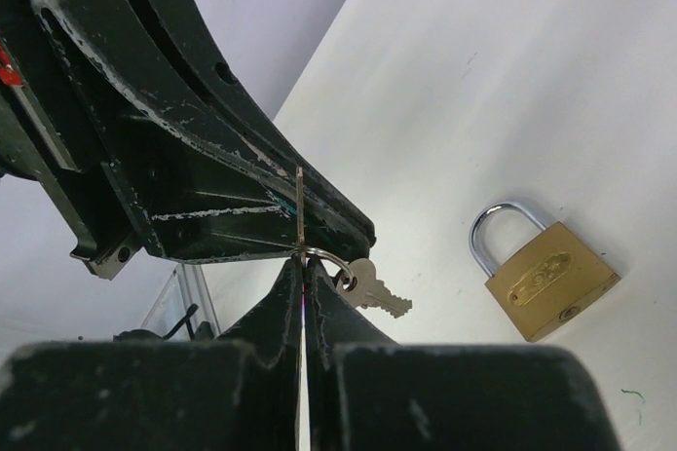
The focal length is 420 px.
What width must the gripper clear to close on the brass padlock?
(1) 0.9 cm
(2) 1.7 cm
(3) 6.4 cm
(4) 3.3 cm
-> (3)
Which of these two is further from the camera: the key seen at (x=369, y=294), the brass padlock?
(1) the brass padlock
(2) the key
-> (1)
